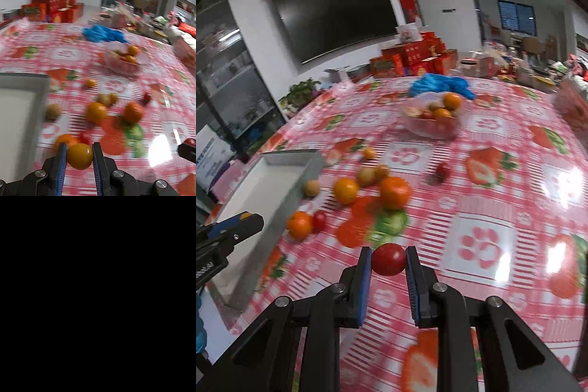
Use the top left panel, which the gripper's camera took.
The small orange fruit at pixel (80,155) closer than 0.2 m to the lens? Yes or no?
Yes

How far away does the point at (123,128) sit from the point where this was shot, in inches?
Approx. 9.5 in

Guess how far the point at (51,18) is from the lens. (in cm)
Approx. 189.3 cm

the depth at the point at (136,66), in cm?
Approx. 31.7 cm

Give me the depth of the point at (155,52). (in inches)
Approx. 21.4 in

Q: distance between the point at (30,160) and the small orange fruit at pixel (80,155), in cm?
Approx. 9.6 cm

